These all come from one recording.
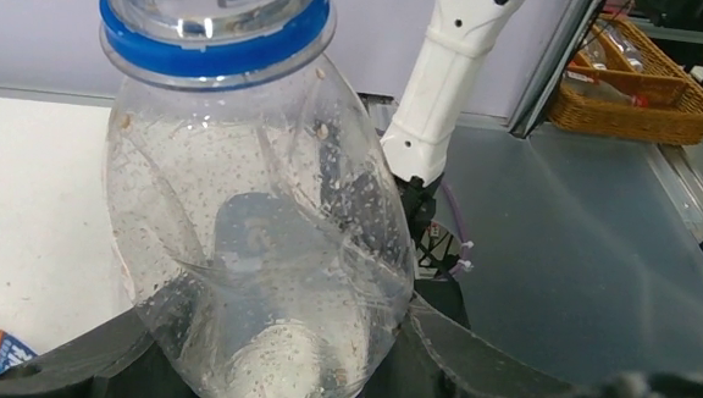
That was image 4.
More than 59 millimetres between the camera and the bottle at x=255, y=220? Yes
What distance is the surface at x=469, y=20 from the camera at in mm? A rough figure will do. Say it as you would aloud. Four hundred thirty-seven millimetres
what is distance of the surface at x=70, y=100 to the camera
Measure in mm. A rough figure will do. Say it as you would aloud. Seven hundred sixty-seven millimetres
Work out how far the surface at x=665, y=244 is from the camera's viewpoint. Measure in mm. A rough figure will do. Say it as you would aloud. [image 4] Seven hundred sixty-three millimetres
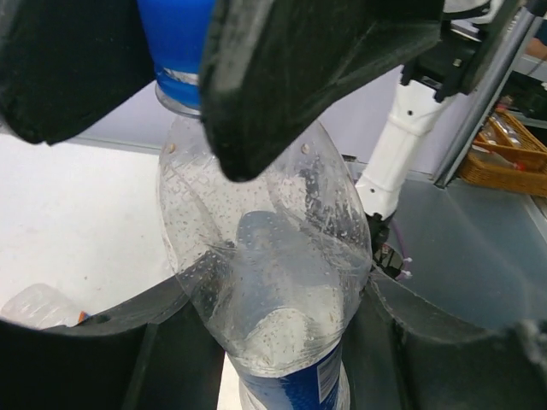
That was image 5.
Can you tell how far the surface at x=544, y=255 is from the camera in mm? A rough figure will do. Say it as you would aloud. Seven hundred thirty-two millimetres
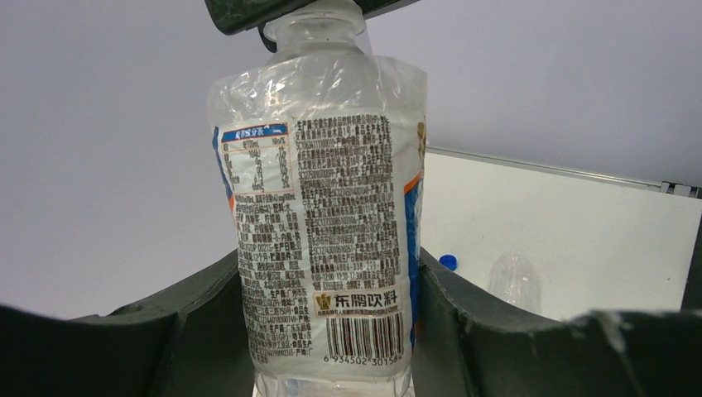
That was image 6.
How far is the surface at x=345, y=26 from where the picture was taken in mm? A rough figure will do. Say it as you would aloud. Ninety-nine millimetres
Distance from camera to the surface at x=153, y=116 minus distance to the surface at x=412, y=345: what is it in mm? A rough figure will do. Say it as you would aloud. Four hundred eighty-six millimetres
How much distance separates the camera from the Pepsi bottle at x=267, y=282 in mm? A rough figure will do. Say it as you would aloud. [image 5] Eighty-nine millimetres
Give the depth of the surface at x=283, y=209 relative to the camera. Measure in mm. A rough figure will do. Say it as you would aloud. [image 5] Eighty-five millimetres
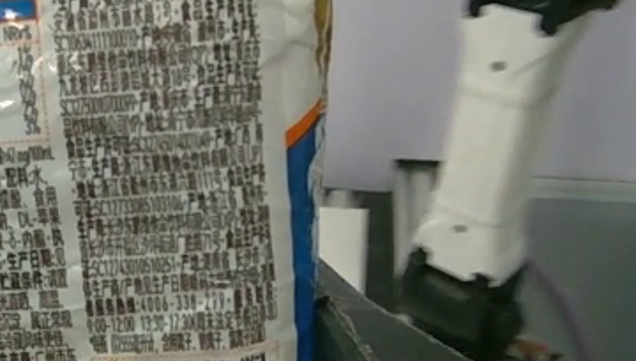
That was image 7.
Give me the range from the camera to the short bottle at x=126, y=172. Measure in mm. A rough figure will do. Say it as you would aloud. Eighty-three millimetres
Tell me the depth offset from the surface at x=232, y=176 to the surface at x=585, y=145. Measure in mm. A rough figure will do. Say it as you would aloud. Eight hundred two millimetres
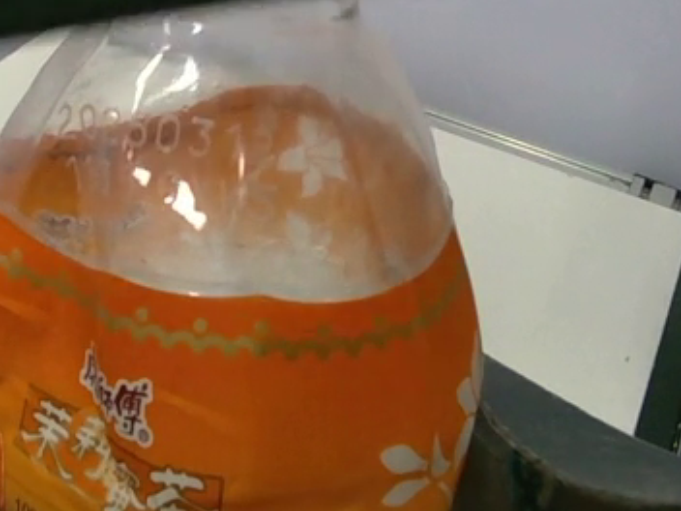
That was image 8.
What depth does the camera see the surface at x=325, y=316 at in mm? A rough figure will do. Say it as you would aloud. Seventy-two millimetres
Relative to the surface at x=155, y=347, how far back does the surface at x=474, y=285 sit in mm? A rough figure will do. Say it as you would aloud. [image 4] Five hundred sixty-three millimetres
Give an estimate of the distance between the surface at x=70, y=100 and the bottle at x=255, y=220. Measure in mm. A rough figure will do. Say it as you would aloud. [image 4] Eight hundred seventeen millimetres
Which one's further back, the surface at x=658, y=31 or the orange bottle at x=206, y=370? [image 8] The surface at x=658, y=31
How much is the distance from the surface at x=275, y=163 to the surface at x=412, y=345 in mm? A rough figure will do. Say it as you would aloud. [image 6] Sixty-two millimetres
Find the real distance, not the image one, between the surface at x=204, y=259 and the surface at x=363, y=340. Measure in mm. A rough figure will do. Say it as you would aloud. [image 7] Twenty-three millimetres
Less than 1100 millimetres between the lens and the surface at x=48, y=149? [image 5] Yes
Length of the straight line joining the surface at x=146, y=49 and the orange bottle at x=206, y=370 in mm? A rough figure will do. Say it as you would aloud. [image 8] Thirty millimetres
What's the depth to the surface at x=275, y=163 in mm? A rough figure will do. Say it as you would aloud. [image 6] Eighty-eight millimetres
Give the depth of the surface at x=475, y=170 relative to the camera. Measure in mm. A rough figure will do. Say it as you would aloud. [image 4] Seven hundred ninety-eight millimetres
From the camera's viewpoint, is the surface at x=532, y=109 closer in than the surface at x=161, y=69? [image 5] No
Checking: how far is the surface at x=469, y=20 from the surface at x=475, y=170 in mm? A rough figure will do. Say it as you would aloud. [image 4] Three hundred eighty-five millimetres
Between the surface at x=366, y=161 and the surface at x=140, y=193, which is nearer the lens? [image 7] The surface at x=140, y=193
